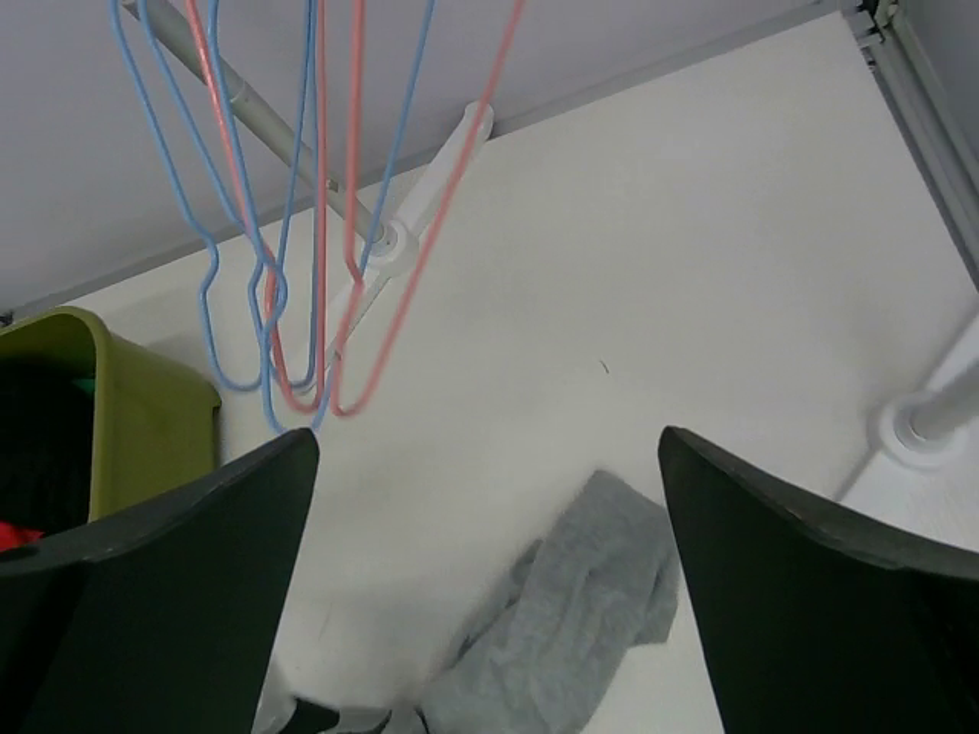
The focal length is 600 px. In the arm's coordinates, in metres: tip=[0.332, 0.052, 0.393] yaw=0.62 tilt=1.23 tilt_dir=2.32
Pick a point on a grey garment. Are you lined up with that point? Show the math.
Grey garment: pixel (589, 592)
Where the gripper would land if it went straight down: (640, 535)
Error right in the picture: about -0.041 m
Error up in the picture: about -0.043 m
Picture right, in the arm's axes = (cos(yaw), sin(yaw)) = (cos(0.62), sin(0.62)) = (0.814, 0.581)
Picture up, in the arm's axes = (-sin(yaw), cos(yaw)) = (-0.581, 0.814)
Move = error right * picture right + error up * picture up = -0.041 * (0.814, 0.581) + (-0.043) * (-0.581, 0.814) = (-0.008, -0.059) m
New position = tip + move = (0.332, 0.052) + (-0.008, -0.059) = (0.324, -0.007) m
Distance to move = sqrt((-0.008)^2 + (-0.059)^2) = 0.060 m
Lined up (within 0.02 m)? 0.060 >= 0.02, so no
